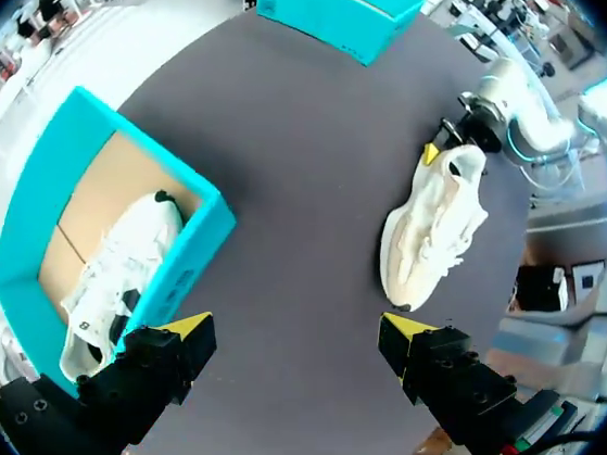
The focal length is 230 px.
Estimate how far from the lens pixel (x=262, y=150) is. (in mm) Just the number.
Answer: 325
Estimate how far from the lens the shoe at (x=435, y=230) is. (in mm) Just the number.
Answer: 264
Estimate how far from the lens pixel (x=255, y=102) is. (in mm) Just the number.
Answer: 332
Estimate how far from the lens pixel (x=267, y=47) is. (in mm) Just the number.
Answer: 353
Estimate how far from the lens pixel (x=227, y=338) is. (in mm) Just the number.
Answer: 284
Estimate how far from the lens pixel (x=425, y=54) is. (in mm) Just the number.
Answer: 449
